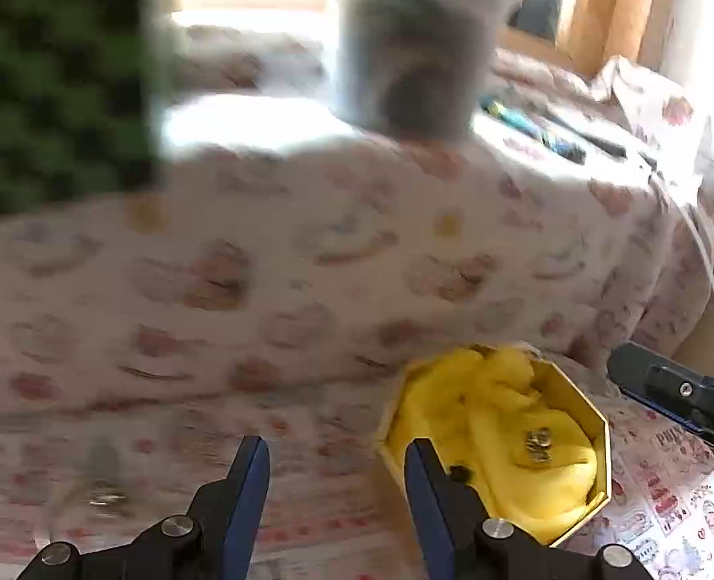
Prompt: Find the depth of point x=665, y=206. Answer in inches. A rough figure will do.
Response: 9

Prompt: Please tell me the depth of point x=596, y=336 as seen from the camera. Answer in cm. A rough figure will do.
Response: 31

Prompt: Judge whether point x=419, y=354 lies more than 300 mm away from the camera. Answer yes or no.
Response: no

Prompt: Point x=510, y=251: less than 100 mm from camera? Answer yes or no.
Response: no

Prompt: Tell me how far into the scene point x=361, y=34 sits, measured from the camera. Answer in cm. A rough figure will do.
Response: 16

